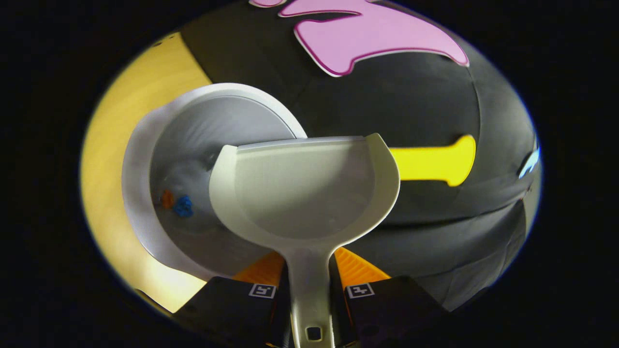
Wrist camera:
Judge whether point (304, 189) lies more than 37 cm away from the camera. No
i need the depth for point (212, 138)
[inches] 6.3
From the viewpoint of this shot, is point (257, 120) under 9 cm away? No
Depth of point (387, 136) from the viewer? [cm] 28.6
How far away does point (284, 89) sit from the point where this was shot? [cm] 27.9
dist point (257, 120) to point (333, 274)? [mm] 192
